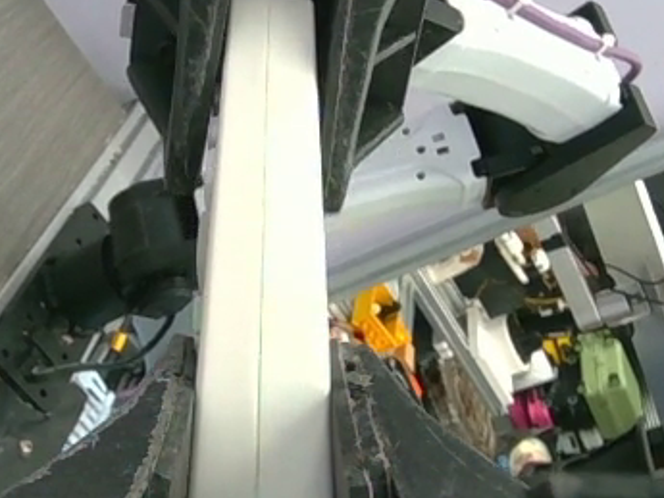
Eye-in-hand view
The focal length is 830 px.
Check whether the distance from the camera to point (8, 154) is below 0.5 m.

no

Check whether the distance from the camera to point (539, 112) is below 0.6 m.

yes

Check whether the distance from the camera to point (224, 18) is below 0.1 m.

no

